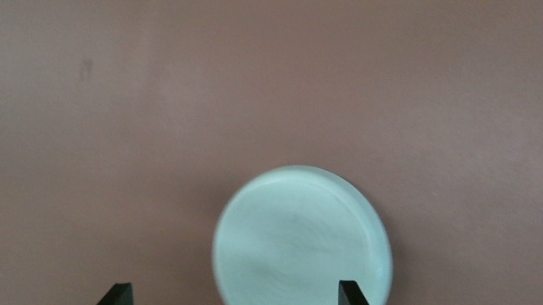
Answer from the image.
sideways alignment to the green plate at pixel 301,258 = 5.2 cm right.
the green plate at pixel 301,258 distance to camera = 34.2 cm.
